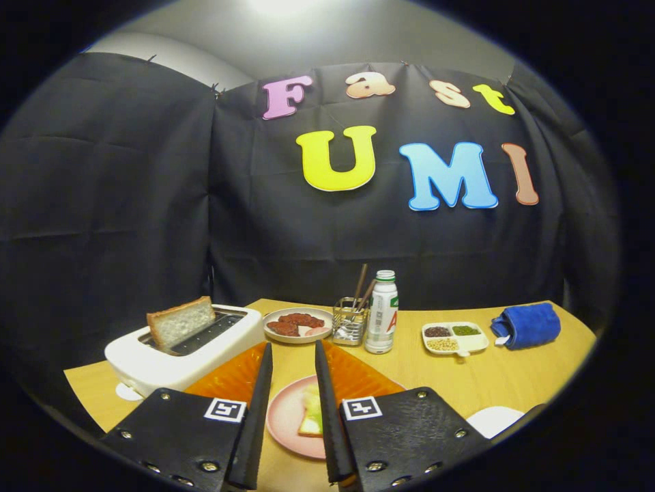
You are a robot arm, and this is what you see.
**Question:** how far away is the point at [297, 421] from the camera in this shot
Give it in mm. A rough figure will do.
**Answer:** 216 mm

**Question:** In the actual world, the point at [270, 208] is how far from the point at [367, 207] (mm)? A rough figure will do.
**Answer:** 370 mm

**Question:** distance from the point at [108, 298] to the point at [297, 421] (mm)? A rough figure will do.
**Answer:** 726 mm

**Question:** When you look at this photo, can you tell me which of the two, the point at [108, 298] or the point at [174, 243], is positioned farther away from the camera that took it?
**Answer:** The point at [174, 243]

